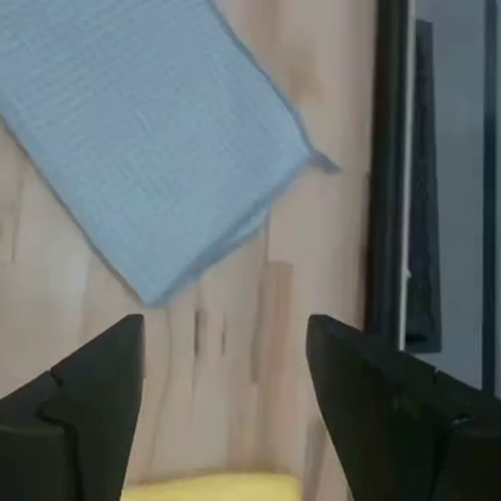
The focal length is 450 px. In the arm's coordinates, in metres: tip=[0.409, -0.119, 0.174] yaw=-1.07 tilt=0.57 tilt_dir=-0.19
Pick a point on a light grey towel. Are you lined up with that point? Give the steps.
Light grey towel: pixel (152, 120)
Spot straight below the gripper: (87, 303)
Error right in the picture ≈ 0.042 m
Error up in the picture ≈ 0.123 m
Picture right, in the arm's axes = (cos(yaw), sin(yaw)) = (cos(-1.07), sin(-1.07)) = (0.480, -0.877)
Picture up, in the arm's axes = (-sin(yaw), cos(yaw)) = (0.877, 0.480)
Move = error right · picture right + error up · picture up = 0.042 · (0.480, -0.877) + 0.123 · (0.877, 0.480) = (0.128, 0.022) m
Goal = tip + move = (0.409, -0.119) + (0.128, 0.022) = (0.537, -0.097) m
Distance to move = √(0.128² + 0.022²) = 0.130 m
Lined up (within 0.02 m)? 0.130 ≥ 0.02, so no
